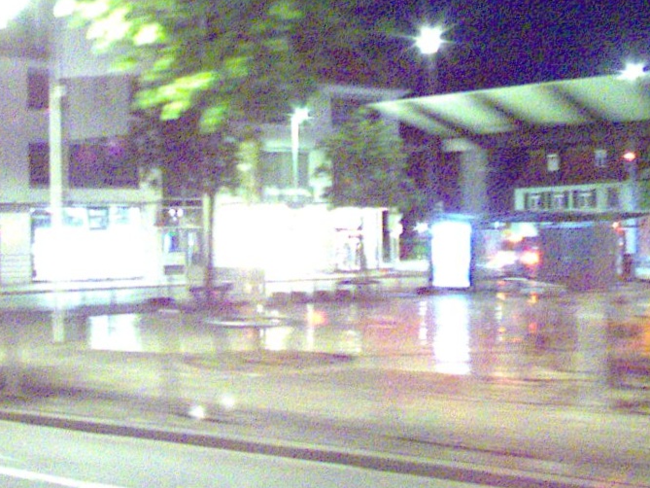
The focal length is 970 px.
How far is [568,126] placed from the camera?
988cm

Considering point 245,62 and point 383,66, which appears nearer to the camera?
point 245,62

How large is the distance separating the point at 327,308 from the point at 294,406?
57.5 ft

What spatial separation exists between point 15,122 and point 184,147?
2095 centimetres

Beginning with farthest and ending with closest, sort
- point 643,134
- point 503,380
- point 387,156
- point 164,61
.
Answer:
point 387,156
point 164,61
point 503,380
point 643,134

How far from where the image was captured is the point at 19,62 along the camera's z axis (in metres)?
41.7

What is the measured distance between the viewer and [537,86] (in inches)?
330

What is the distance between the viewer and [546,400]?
916 cm

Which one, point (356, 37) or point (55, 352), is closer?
point (356, 37)

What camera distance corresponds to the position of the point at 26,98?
4265cm

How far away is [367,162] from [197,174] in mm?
5331

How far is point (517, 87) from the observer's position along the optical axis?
27.9 ft

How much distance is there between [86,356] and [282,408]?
15.7 ft

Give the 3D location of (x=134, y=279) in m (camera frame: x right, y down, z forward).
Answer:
(-9.37, 1.70, 47.49)

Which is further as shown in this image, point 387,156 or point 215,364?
point 387,156

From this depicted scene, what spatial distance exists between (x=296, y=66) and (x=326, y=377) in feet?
14.8

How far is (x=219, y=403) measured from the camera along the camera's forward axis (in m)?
9.08

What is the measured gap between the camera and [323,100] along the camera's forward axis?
41.2 ft

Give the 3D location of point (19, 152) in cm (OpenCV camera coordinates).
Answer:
(-1372, -407, 4240)

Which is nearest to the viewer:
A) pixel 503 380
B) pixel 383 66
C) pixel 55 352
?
pixel 503 380

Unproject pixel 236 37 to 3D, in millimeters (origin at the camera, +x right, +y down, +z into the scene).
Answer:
(-999, -2255, 10981)

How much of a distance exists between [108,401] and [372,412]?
2.55m

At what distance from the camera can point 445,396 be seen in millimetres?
9553
